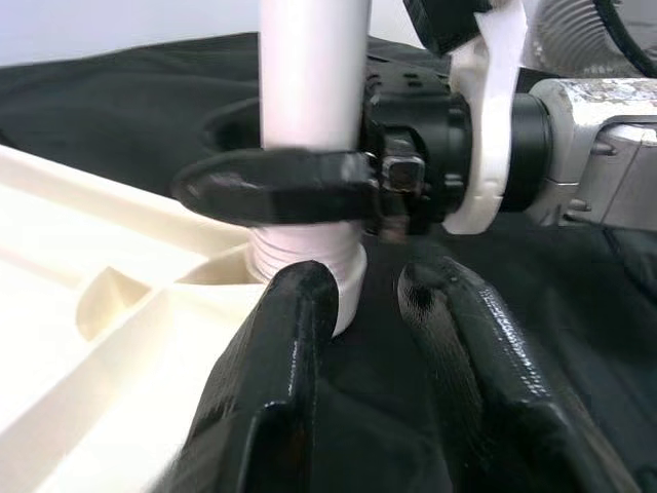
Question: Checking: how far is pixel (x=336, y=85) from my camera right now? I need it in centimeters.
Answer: I'd estimate 12.8 centimeters.

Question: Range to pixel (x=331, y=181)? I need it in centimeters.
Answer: Depth: 12.4 centimeters.

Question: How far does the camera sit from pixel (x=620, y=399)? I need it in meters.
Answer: The depth is 0.188 meters.

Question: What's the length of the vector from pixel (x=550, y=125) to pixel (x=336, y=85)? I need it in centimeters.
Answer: Close to 7.5 centimeters.

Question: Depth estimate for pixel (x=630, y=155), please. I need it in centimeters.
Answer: Pixel (x=630, y=155) sits about 13.8 centimeters away.

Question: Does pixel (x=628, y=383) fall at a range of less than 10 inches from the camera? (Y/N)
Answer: Y

